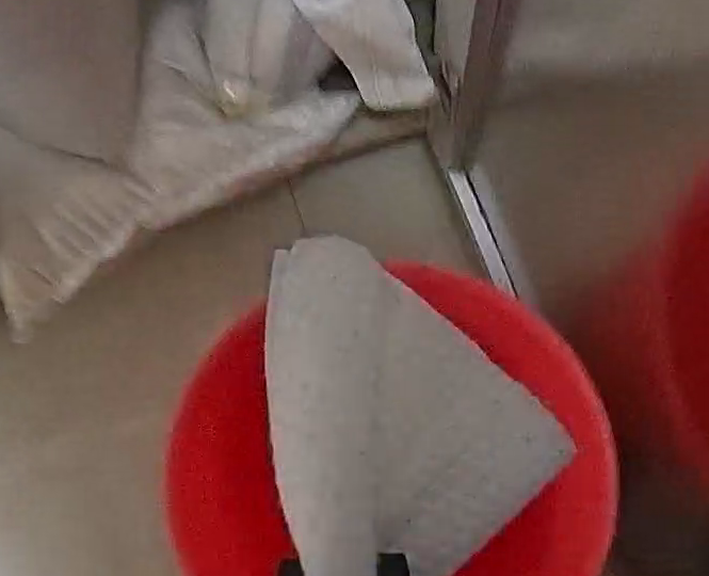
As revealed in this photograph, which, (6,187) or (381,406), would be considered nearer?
(381,406)

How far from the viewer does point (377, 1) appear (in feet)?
1.088

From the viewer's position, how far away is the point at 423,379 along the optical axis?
0.131m

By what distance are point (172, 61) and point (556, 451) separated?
14.40 inches

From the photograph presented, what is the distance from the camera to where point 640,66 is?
8.04 inches

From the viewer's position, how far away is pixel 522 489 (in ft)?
0.439

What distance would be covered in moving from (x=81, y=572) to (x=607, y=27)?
1.872 ft

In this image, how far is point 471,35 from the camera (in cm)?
31.7

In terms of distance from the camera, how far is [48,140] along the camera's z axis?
15.23 inches

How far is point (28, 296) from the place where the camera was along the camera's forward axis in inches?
16.41

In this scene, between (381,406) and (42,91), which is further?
(42,91)

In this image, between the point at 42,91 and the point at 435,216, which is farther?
the point at 435,216

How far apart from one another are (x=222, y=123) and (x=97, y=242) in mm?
114

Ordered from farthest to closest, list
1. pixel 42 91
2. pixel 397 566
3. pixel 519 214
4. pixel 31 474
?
pixel 31 474 > pixel 519 214 > pixel 42 91 > pixel 397 566

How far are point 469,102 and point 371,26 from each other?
7.2cm

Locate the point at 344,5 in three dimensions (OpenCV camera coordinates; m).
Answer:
(-0.005, -0.155, 0.335)

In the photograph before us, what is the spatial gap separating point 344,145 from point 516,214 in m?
0.136

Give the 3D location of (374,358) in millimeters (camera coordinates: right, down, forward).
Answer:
(4, 14, 127)

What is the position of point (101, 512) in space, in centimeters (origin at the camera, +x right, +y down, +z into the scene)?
(-22.5, 19.2, 52.3)

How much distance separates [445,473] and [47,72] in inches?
12.70

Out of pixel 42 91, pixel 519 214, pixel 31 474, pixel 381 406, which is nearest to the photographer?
pixel 381 406

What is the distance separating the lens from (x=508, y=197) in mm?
418

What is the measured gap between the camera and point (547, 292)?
411 mm
